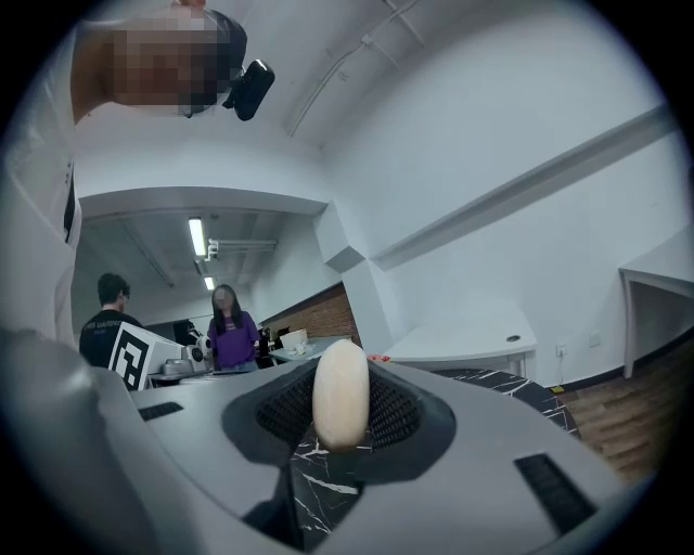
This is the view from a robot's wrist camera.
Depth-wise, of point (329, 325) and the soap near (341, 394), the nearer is the soap near (341, 394).
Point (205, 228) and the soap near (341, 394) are 355 centimeters apart.
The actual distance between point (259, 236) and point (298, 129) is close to 235 centimeters.
